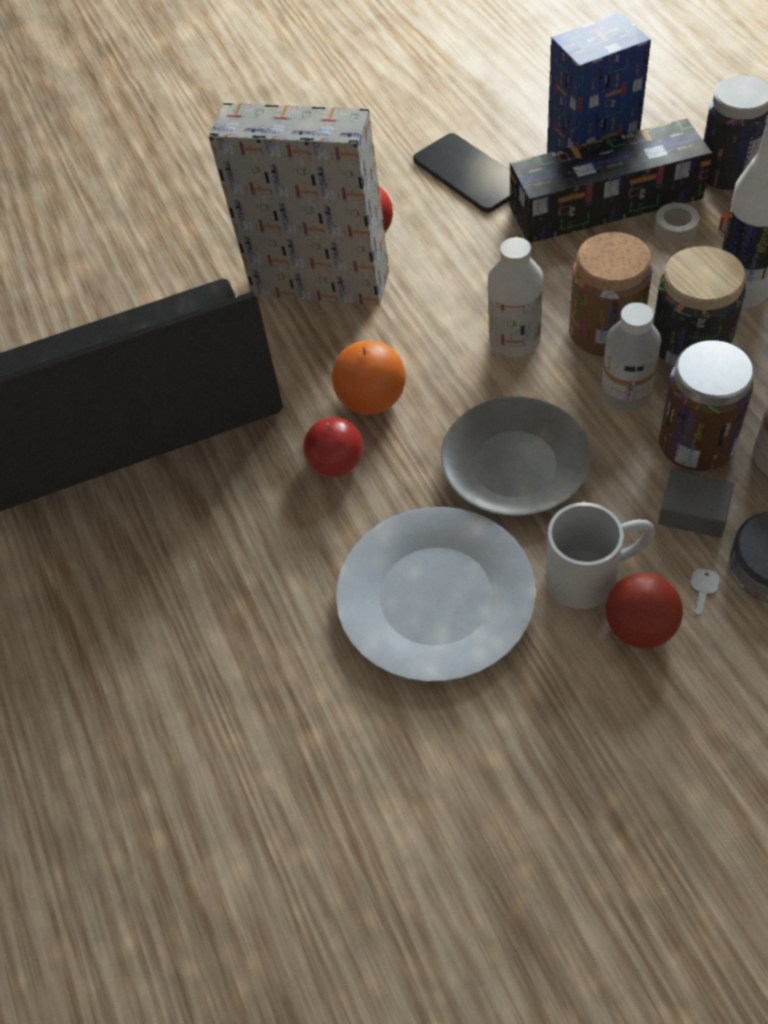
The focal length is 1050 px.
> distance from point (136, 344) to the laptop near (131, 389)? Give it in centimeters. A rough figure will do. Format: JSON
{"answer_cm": 7}
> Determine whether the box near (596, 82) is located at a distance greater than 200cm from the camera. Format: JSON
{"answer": false}
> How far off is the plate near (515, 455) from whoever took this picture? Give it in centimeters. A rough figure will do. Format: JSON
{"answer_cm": 107}
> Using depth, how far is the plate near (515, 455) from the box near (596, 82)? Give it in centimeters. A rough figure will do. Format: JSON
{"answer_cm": 45}
